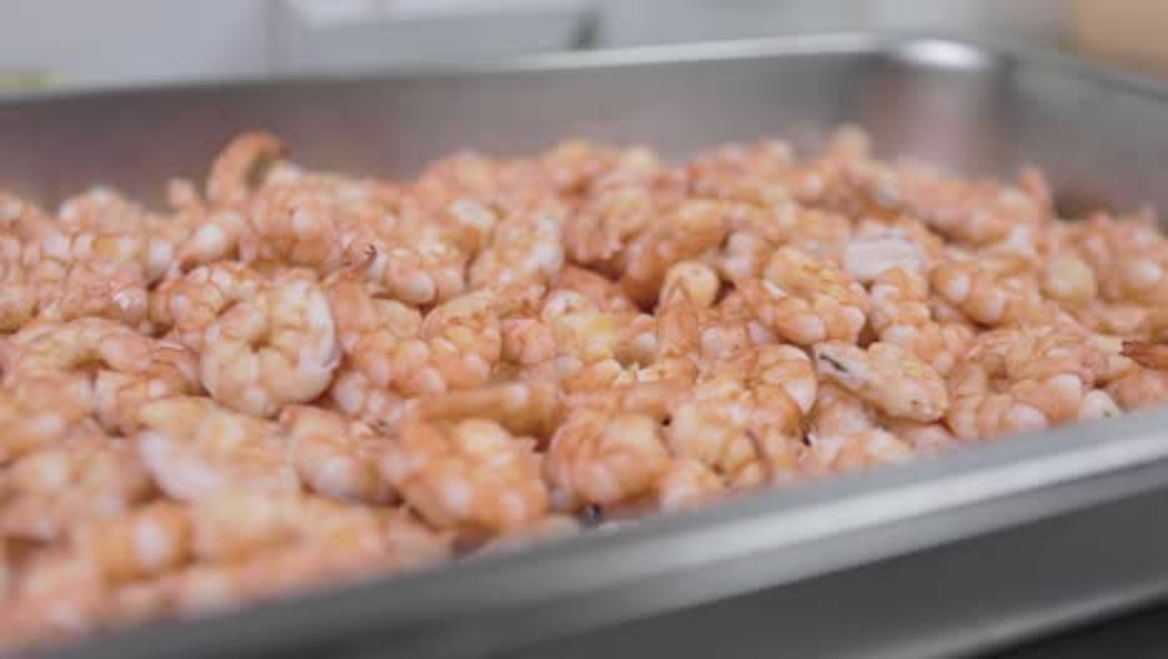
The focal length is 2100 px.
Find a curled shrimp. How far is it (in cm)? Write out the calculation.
Pixel: (467, 475)
Opposite edges: (385, 450), (547, 497)
Size in the image = √((547 − 385)² + (497 − 450)²) = 169 px
True size ≈ 3.6 cm
Distance from the camera = focal length × true size ÷ size in the image = 2100 × 3.6 ÷ 169 = 44.7 cm
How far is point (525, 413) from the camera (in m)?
0.481
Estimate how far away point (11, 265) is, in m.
0.563
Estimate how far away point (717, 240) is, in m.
0.577
